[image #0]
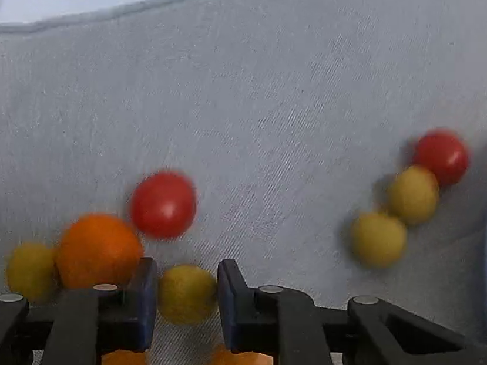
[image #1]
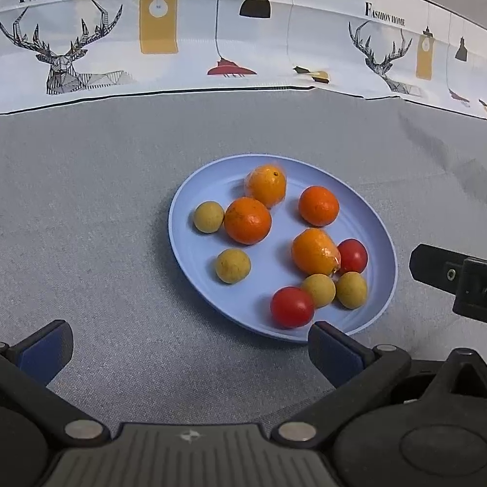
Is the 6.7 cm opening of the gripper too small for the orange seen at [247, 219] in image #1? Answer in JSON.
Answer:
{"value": false}
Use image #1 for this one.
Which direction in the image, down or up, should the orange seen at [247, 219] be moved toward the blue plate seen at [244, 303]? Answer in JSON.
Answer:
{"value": "down"}
